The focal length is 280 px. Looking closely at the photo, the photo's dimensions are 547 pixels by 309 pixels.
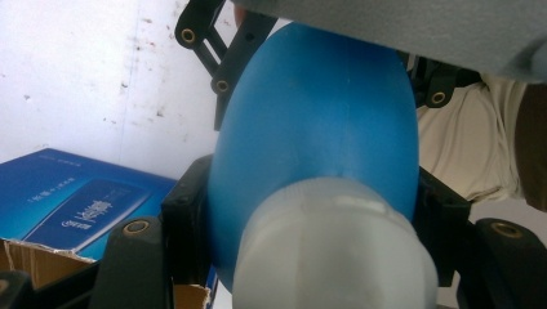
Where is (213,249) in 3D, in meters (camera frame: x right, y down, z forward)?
(-0.017, 0.028, 0.082)

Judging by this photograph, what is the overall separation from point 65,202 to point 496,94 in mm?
630

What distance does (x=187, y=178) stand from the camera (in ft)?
0.290

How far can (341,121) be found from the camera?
7.0 centimetres

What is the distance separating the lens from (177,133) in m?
0.349

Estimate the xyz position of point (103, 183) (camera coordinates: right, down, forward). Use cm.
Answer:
(-18.9, 3.3, 31.0)

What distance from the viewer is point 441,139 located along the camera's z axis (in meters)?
0.496

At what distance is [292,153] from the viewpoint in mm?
70

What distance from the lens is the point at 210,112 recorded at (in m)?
0.341

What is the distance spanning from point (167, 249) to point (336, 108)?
54 millimetres

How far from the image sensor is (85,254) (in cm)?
21.2

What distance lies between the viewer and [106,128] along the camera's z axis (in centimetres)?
34.6

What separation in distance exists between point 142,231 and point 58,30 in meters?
0.355

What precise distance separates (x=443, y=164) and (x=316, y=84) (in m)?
0.510

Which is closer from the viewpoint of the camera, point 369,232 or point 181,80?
point 369,232

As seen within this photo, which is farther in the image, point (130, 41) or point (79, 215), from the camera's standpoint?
point (130, 41)

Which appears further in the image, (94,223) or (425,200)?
(94,223)

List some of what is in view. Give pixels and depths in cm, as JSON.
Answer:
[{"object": "bottle", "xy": [316, 140], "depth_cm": 7.0}, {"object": "pale cap", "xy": [329, 251], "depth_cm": 5.1}]
